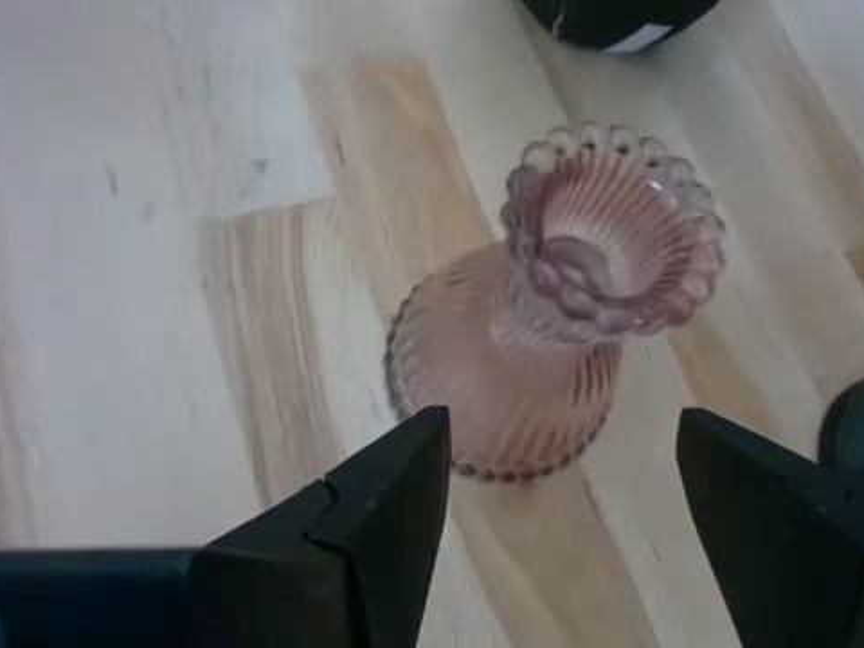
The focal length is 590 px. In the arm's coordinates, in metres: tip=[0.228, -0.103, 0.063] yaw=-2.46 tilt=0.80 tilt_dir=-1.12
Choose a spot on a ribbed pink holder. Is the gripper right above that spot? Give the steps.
Ribbed pink holder: at (555, 296)
Where the gripper would land: (502, 482)
Gap right in the picture ≈ -0.008 m (as if seen from straight overhead; perspective puts the point's pixel right of the landing spot)
Gap up in the picture ≈ 0.018 m
Picture right, in the arm's axes = (cos(yaw), sin(yaw)) = (cos(-2.46), sin(-2.46)) = (-0.777, -0.630)
Picture up, in the arm's axes = (-sin(yaw), cos(yaw)) = (0.630, -0.777)
Move = gap right × picture right + gap up × picture up = -0.008 × (-0.777, -0.630) + 0.018 × (0.630, -0.777) = (0.018, -0.009) m
New position = tip + move = (0.228, -0.103) + (0.018, -0.009) = (0.246, -0.112) m
Length of the move = √(0.018² + (-0.009)²) = 0.02012 m
Lined up (within 0.02 m)? 0.02012 ≥ 0.02, so no
